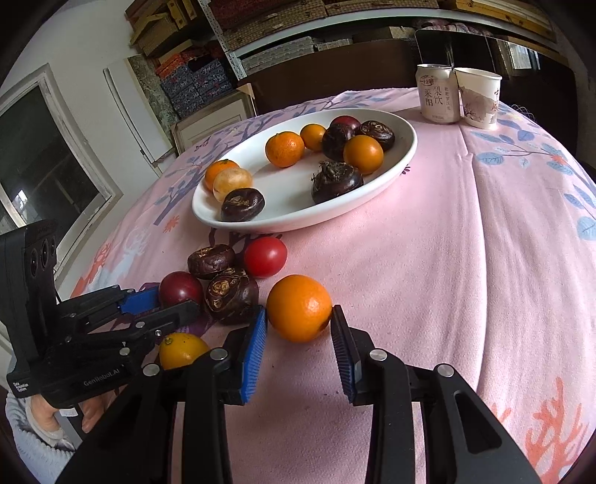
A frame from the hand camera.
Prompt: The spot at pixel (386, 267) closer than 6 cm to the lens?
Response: no

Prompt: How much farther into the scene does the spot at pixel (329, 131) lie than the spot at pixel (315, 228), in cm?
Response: 3.0 cm

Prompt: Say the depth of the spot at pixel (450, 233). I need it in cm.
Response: 13.8 cm

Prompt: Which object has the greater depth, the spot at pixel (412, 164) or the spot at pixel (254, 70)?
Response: the spot at pixel (254, 70)

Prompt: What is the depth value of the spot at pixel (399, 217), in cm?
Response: 16.5 cm

